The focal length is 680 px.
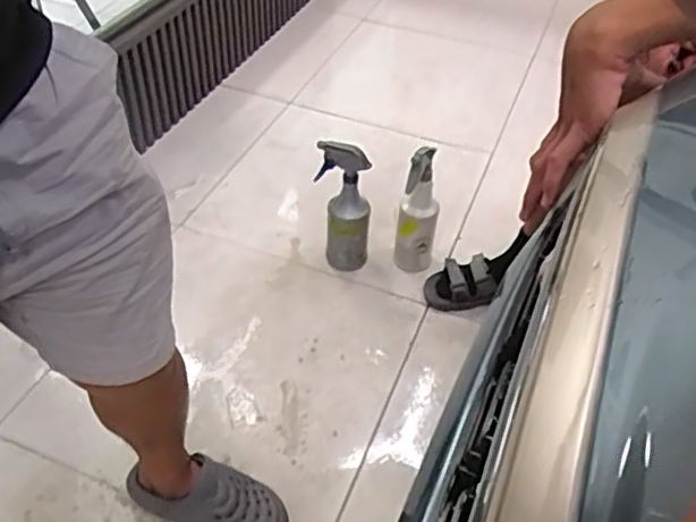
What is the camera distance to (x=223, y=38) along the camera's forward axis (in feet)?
8.330

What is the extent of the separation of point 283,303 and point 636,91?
1.002 meters

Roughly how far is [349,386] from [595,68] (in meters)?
0.889

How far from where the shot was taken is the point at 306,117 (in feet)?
6.284

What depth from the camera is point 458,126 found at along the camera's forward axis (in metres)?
2.498

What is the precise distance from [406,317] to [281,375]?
29.4 cm

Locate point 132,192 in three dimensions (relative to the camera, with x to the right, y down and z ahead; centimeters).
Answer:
(-20.4, -6.5, 64.4)

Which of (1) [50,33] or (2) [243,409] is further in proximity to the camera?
(2) [243,409]

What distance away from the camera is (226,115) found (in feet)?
6.317

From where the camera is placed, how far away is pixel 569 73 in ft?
1.724

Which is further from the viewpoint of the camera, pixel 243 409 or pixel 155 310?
pixel 243 409

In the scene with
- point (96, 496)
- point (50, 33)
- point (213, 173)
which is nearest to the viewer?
point (50, 33)

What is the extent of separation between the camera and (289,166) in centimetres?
180.7

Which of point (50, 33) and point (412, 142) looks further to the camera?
point (412, 142)

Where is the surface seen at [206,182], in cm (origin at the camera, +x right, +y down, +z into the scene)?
(-35.6, -19.8, 171.7)

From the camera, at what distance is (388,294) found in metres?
1.465

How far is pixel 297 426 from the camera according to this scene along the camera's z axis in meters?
1.212

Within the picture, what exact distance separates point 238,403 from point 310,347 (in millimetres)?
187

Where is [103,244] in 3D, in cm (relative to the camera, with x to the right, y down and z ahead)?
(-22.5, -1.5, 62.7)

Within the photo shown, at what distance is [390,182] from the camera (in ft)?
5.785

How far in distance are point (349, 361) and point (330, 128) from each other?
800 millimetres

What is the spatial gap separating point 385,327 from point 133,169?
837mm

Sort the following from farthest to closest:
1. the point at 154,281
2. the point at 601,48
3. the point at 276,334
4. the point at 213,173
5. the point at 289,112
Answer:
the point at 289,112 > the point at 213,173 > the point at 276,334 > the point at 154,281 > the point at 601,48
